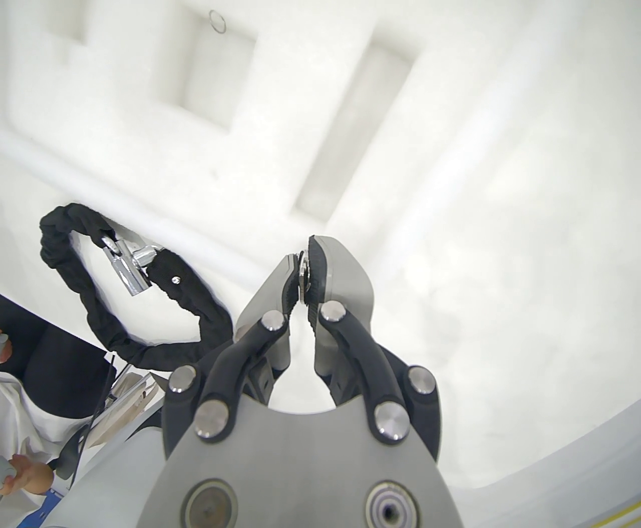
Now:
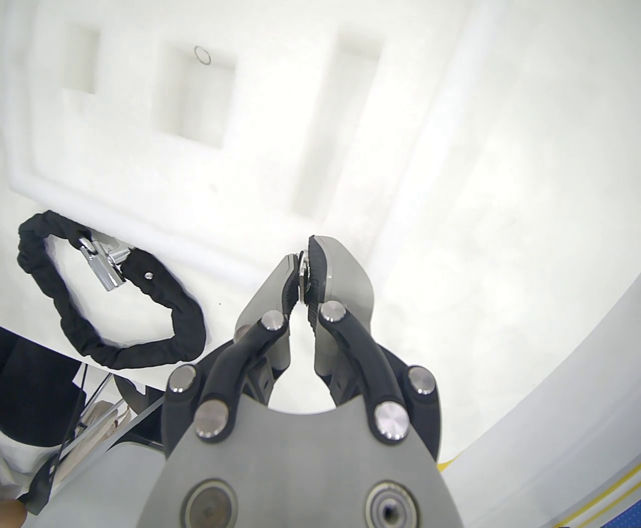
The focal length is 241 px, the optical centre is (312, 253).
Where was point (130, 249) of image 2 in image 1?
[156, 250]
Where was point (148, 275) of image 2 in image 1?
[175, 279]
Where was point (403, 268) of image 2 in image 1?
[470, 294]
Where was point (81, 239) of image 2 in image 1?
[104, 238]
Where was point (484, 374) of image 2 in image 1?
[540, 412]
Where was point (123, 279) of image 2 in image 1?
[149, 283]
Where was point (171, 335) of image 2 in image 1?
[198, 339]
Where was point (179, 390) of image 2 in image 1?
on the gripper
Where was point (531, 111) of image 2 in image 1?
out of view
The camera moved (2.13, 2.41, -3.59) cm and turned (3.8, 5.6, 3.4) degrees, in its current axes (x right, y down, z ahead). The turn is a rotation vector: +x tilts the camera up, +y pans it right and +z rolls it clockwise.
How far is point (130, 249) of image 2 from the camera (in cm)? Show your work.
Same point in image 1: (156, 250)
Lens distortion: small
Corrected for the turn = (156, 250) rotated by (-3.8, -5.6, -3.4) degrees = (120, 277)
Shift in y = 277 − 249 = 28 px
Pixels from centre = 277 − 253 = 24 px
Depth = (focal length × move down − pixels from centre × move ahead) / shift = (241 × 2.41 − 24 × (-3.59)) / 28 = (580.81 − (-86.16)) / 28 = 666.97 / 28 = 23.8 cm
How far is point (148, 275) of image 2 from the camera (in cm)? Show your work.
Same point in image 1: (175, 279)
Lens distortion: small
Corrected for the turn = (175, 279) rotated by (-3.8, -5.6, -3.4) degrees = (143, 307)
Shift in y = 307 − 275 = 32 px
Pixels from centre = 307 − 253 = 54 px
Depth = (focal length × move down − pixels from centre × move ahead) / shift = (241 × 2.41 − 54 × (-3.59)) / 32 = (580.81 − (-193.86)) / 32 = 774.67 / 32 = 24.2 cm
